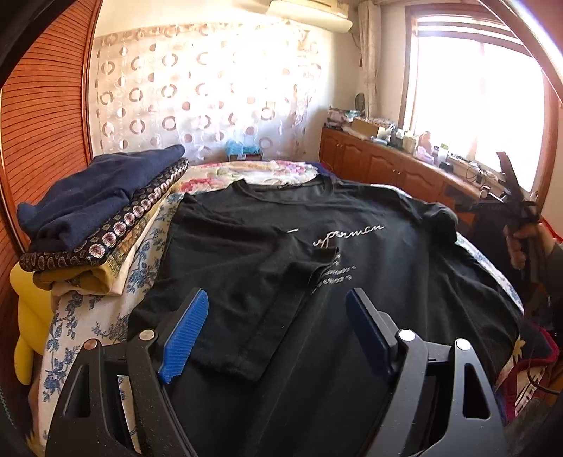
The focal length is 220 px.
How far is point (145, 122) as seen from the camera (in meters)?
1.515

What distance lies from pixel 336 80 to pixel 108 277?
101.04 inches

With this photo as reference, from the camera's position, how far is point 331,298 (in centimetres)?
20.0

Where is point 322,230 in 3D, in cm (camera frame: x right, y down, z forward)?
(6.3, -0.8, 29.8)

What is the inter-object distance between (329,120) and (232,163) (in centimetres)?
134.1

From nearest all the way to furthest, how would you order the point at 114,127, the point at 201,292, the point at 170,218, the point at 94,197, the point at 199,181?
the point at 201,292 → the point at 94,197 → the point at 170,218 → the point at 199,181 → the point at 114,127

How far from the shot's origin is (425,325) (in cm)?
16.5

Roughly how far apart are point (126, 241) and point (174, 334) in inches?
6.94

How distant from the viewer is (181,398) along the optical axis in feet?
0.348

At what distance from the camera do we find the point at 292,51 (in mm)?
1555

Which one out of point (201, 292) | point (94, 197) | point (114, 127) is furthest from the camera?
point (114, 127)

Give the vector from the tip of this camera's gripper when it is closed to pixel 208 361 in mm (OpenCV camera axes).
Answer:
(-50, 57, 4)

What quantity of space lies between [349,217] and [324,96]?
2.204 metres

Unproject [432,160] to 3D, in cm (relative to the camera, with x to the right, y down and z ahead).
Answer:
(117.5, -57.5, 125.8)

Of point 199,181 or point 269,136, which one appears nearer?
point 199,181

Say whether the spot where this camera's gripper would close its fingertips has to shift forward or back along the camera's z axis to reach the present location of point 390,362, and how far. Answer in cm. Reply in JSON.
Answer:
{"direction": "back", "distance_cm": 7.2}

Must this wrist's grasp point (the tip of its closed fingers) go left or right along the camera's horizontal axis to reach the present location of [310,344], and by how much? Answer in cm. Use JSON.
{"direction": "right", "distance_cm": 2.7}

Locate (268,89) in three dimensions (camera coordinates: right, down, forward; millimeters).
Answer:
(-82, -1405, 1734)

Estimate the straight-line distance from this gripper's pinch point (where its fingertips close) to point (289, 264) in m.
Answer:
0.096

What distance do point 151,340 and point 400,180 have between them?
5.542 ft

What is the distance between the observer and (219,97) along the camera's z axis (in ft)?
5.403

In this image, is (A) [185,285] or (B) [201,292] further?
(A) [185,285]

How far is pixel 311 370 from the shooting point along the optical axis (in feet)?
0.448

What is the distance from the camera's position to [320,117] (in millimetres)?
2064

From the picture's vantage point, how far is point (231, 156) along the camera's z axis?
6.201ft

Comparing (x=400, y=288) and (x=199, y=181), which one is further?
(x=199, y=181)

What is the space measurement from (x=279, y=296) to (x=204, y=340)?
0.079 metres
